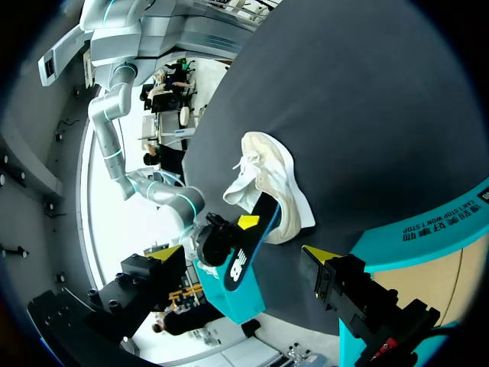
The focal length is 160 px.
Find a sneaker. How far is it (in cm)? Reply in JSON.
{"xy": [265, 164], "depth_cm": 33.2}
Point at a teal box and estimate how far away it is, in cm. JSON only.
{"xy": [243, 303], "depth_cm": 48.4}
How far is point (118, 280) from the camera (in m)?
0.049
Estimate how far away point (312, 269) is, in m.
0.078
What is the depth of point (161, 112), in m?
3.250
